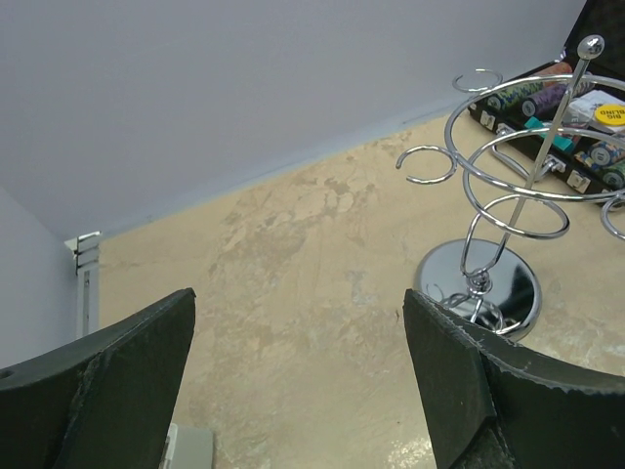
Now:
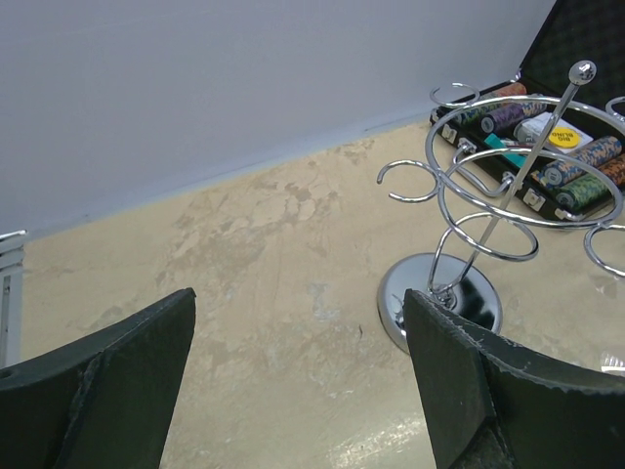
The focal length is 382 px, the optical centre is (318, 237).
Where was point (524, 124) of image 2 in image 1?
[570, 105]
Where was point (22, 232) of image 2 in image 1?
[97, 232]
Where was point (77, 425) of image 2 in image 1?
on the gripper
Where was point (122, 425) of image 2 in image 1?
on the gripper
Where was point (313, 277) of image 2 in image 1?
[352, 265]
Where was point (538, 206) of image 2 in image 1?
[583, 188]
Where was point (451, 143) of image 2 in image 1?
[490, 129]
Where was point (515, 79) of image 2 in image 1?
[559, 59]
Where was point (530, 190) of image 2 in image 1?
[574, 171]
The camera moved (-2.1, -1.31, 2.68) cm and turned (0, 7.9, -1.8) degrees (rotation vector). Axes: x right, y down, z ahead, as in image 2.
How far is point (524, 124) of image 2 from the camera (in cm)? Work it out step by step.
In image 1: (570, 105)
Lens distortion: small
Corrected for the turn = (570, 105) rotated by (0, -7.9, 1.8) degrees = (504, 122)
Disparity in x = 504 − 524 = -20 px
Pixels from centre = 504 − 318 = 186 px
Depth = (focal length × move right − pixels from centre × move ahead) ÷ disparity = (382 × (-2.1) − 186 × 2.68) ÷ (-20) = (-802.2 − 498.48) ÷ (-20) = -1300.68 ÷ (-20) = 65.0 cm
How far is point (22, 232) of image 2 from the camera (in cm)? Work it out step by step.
In image 1: (97, 232)
Lens distortion: small
Corrected for the turn = (97, 232) rotated by (0, -7.9, 1.8) degrees = (20, 223)
Disparity in y = 223 − 232 = -9 px, too small to triangulate
Depth by eye ≈ 56.1 cm
